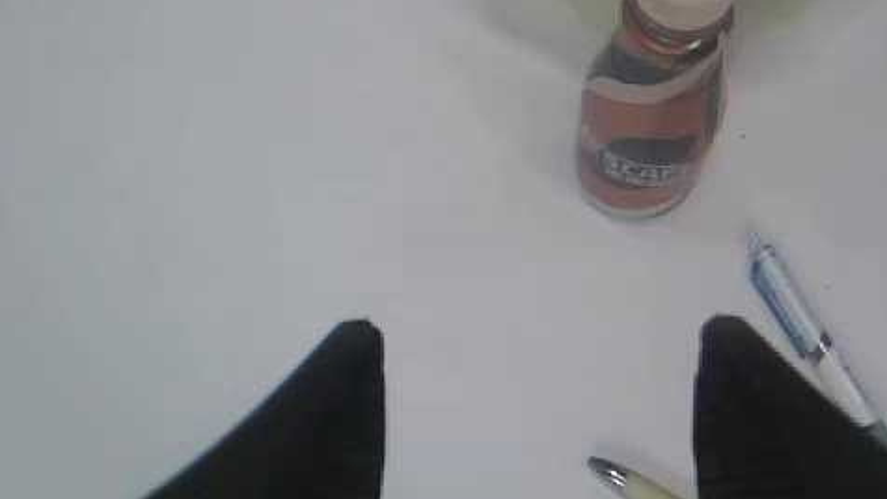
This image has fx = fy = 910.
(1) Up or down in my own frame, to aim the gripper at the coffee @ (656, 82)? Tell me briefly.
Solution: Shift down.
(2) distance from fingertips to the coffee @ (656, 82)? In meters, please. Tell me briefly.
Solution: Distance from the fingertips to the coffee @ (656, 82): 0.204 m.
